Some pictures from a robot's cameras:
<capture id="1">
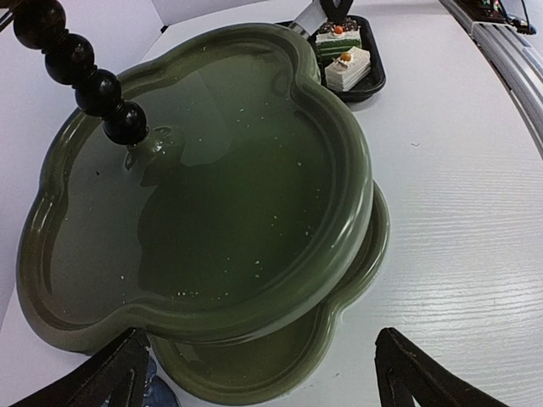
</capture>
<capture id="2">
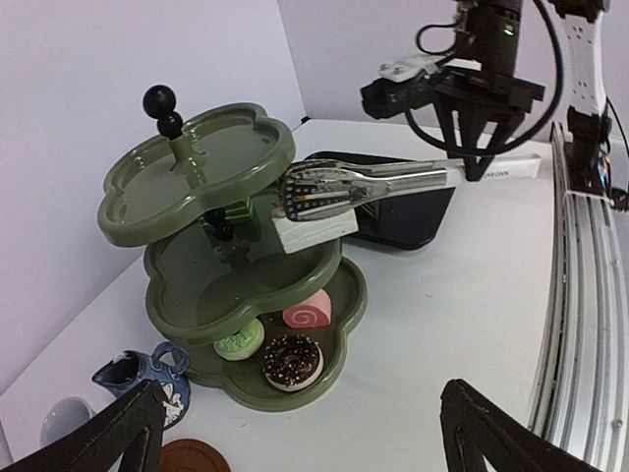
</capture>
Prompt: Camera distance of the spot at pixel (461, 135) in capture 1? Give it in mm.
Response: About 262 mm from the camera.

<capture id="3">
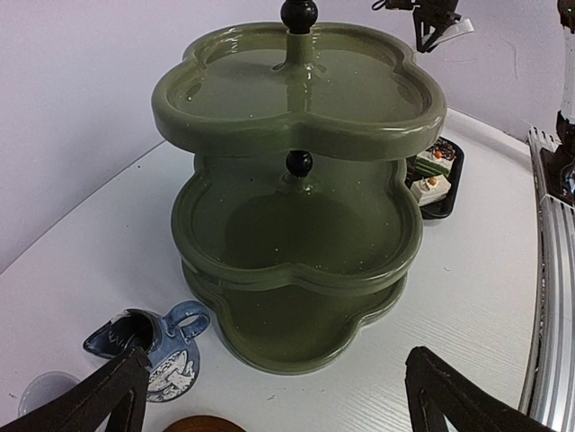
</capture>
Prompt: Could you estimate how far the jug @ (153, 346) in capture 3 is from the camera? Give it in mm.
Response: It's 226 mm away.

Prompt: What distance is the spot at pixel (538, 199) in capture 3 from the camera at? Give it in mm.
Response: 471 mm, roughly.

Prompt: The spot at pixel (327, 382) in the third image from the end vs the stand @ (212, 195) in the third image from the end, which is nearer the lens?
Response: Going with the stand @ (212, 195) in the third image from the end.

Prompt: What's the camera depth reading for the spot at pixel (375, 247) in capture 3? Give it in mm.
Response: Roughly 239 mm from the viewpoint.

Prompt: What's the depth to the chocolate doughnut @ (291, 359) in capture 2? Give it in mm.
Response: It's 352 mm away.

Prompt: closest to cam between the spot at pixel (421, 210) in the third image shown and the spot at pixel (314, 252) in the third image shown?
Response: The spot at pixel (314, 252) in the third image shown.

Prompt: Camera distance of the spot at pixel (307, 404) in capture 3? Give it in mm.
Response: It's about 265 mm away.

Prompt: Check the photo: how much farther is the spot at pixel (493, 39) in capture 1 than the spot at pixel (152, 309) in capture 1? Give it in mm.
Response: Looks like 224 mm.

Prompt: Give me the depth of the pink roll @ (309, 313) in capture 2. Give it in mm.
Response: Its depth is about 398 mm.

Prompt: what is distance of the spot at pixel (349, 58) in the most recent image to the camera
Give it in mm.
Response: It's roughly 213 mm from the lens.

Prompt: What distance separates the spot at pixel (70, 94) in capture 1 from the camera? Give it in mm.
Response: Somewhere near 455 mm.

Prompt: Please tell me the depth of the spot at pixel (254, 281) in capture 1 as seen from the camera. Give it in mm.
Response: Roughly 102 mm from the viewpoint.

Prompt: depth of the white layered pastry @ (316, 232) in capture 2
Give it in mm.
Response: 286 mm from the camera.

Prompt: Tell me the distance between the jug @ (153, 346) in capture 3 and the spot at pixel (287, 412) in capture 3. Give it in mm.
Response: Close to 148 mm.

